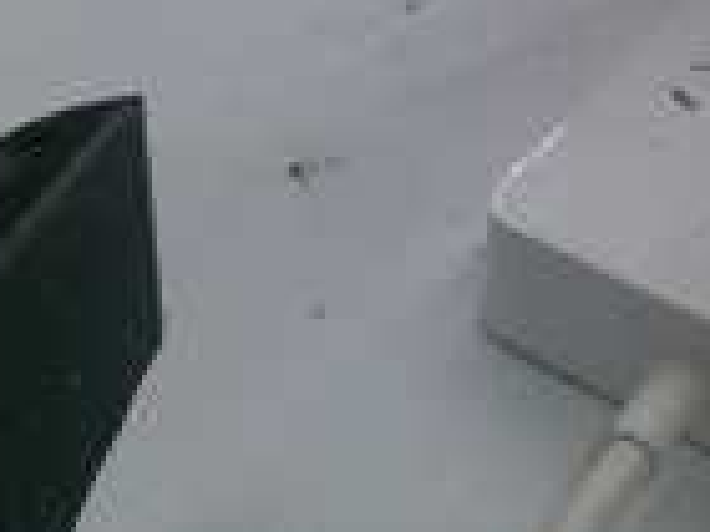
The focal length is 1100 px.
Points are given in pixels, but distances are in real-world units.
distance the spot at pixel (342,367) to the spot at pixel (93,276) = 12 cm
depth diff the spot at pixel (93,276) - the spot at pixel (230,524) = -10 cm
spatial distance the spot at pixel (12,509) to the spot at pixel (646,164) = 15 cm
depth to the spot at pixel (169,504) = 19 cm
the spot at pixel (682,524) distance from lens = 18 cm
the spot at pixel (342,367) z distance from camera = 21 cm
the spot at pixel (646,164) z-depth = 20 cm
